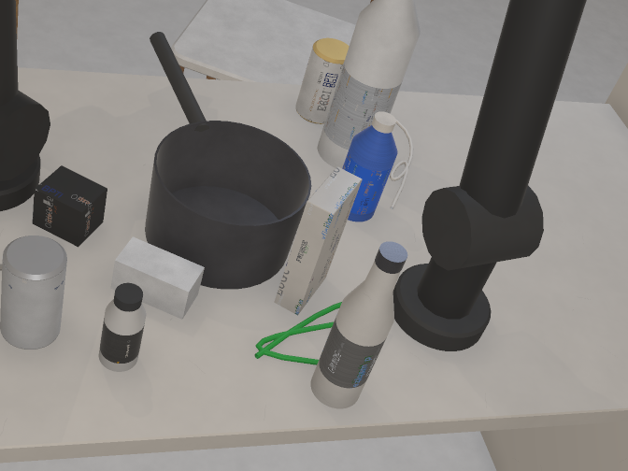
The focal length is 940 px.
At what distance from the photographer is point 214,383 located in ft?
3.540

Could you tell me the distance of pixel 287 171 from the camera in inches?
49.54

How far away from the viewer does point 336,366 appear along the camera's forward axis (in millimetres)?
1053

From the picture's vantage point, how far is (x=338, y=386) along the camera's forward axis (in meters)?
1.070

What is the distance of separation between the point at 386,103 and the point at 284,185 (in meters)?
0.203

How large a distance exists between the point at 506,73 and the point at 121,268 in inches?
19.45

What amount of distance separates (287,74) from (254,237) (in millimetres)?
1180

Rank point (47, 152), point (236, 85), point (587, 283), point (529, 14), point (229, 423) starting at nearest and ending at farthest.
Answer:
point (529, 14) < point (229, 423) < point (47, 152) < point (587, 283) < point (236, 85)

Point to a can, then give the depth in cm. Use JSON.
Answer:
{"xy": [321, 79], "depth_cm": 143.5}

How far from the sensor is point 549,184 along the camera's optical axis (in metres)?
1.531

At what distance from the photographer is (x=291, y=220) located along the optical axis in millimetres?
1151

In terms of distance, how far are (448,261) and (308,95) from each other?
455 mm

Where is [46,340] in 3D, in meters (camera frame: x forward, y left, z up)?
(1.046, 0.298, -0.117)

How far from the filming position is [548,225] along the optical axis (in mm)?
1451

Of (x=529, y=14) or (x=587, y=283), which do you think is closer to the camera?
(x=529, y=14)

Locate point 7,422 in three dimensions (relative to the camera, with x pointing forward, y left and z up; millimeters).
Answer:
(976, 319, -195)

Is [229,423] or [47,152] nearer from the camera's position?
[229,423]

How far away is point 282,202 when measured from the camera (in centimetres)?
128.3
